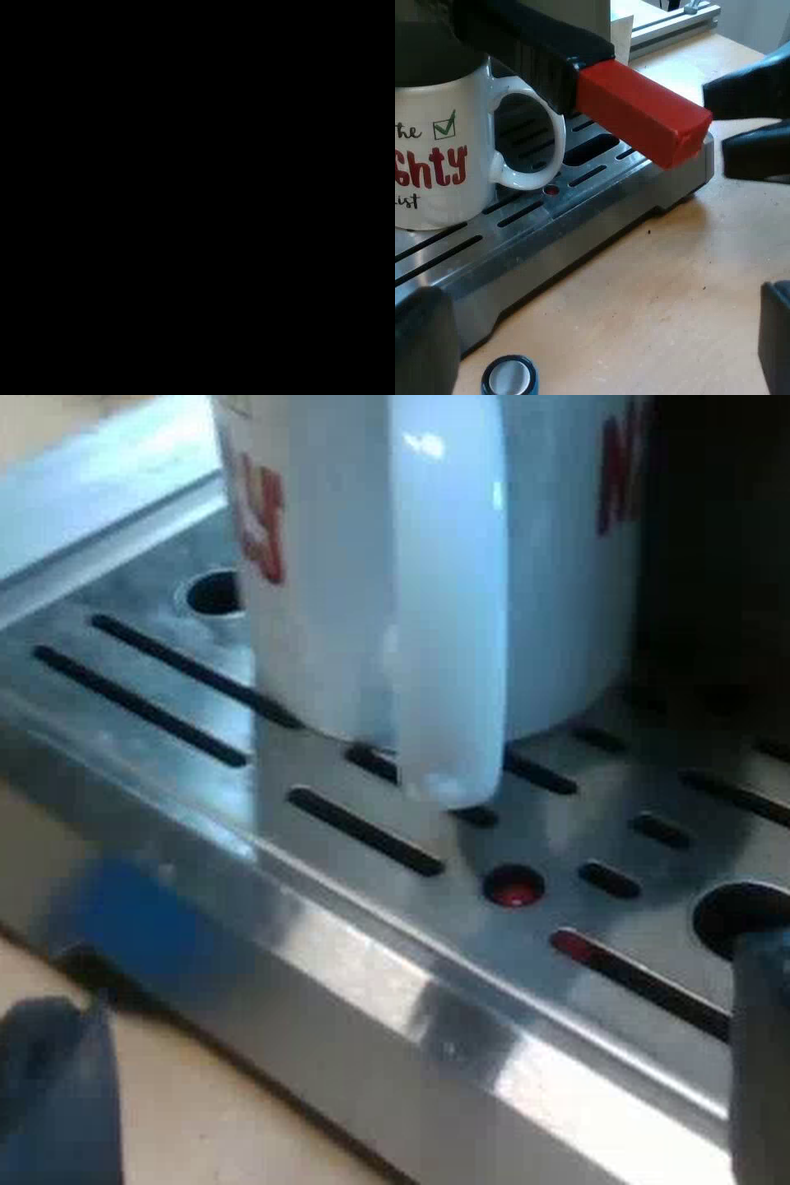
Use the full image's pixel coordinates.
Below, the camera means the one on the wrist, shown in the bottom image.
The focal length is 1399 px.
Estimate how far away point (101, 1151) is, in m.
0.12
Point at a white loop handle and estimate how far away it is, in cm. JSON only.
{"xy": [451, 573], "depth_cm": 19.9}
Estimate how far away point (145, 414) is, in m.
0.41
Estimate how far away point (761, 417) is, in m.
0.27
